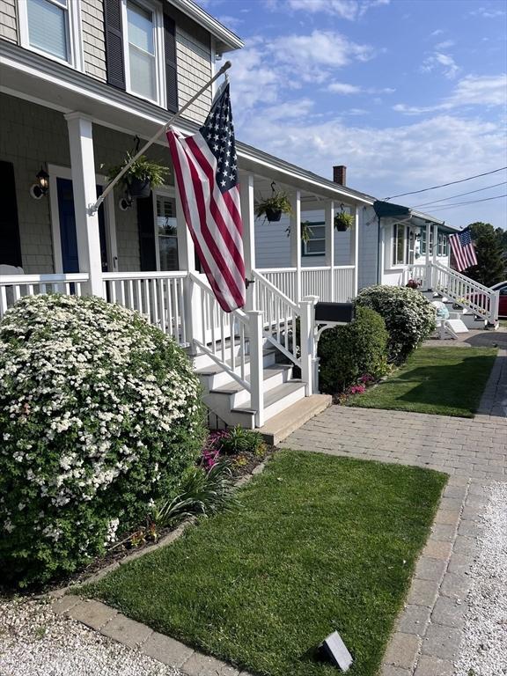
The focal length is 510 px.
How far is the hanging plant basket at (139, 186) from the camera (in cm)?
610.2
